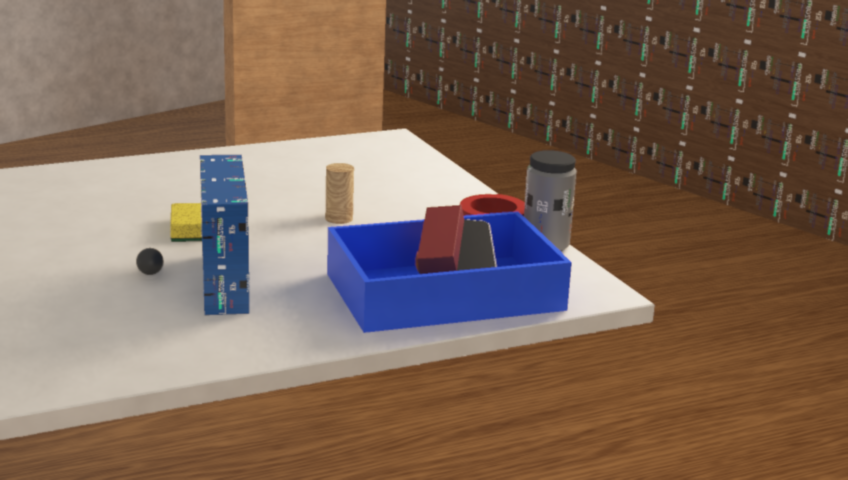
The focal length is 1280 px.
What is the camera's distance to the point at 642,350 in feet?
12.467

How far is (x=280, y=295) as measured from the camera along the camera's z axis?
1822 millimetres

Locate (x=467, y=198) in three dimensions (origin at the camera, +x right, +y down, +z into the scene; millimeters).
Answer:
(71, -67, 2081)

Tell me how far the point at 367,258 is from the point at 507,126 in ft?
12.823

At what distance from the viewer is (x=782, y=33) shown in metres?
4.632

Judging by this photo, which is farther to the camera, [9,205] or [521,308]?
[9,205]

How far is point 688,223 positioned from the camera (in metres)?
4.782

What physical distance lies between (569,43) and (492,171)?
2.133 feet

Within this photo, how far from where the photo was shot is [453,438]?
3.294 m

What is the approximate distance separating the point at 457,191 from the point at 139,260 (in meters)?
0.628

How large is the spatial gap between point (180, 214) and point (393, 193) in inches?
15.53

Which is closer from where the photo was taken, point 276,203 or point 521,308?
point 521,308

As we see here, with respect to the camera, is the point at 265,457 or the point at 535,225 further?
the point at 265,457

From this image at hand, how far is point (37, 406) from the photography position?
150.9 cm

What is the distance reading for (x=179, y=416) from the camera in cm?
333.7

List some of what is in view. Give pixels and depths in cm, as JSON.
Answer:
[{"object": "jar", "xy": [551, 195], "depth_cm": 196.3}, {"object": "box", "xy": [224, 235], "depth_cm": 171.2}]

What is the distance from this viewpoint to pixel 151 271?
1.851 metres

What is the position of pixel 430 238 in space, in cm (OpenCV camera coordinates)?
(0.9, -0.2, 180.5)
